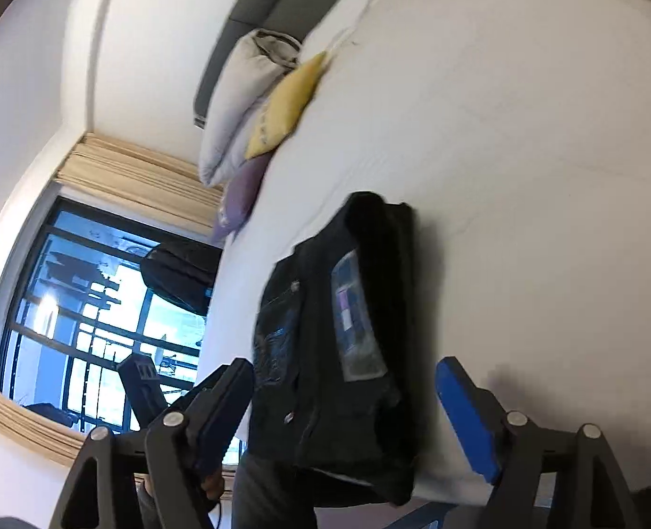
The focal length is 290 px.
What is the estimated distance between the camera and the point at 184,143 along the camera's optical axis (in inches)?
94.59

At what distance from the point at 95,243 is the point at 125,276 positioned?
0.468 metres

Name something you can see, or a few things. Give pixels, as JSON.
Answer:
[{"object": "window", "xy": [84, 313]}]

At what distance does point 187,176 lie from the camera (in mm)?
2513

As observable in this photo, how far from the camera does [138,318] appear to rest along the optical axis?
7.801 feet

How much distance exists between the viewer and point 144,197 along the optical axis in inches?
87.31

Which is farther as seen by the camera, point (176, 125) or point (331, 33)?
point (176, 125)

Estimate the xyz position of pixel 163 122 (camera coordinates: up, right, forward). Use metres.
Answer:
(1.332, -1.517, 2.170)

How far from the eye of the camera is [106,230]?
220.2 centimetres

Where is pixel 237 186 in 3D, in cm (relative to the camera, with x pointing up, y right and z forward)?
(30.5, -34.4, 106.6)

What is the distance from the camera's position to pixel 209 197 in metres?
2.574

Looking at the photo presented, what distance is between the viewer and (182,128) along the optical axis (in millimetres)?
2258

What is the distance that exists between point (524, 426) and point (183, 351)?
9.593 feet

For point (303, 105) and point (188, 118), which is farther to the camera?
point (188, 118)

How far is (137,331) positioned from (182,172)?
5.230 ft

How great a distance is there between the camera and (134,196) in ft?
7.098

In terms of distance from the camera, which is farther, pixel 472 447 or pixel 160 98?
pixel 160 98

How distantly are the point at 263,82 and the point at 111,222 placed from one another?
201.5cm
